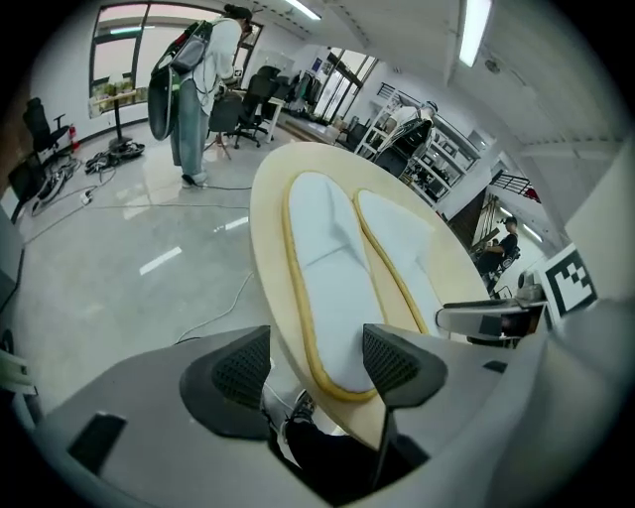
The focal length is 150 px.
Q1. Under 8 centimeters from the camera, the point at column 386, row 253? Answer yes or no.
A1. no

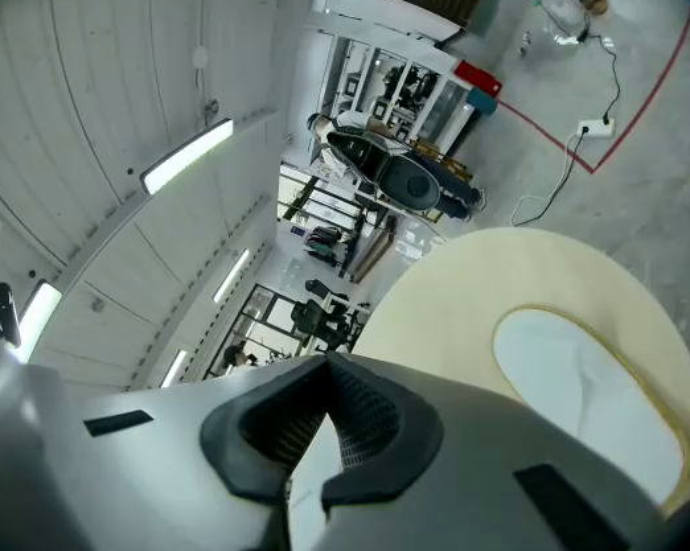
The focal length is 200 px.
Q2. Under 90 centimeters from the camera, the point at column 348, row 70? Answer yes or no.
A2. no

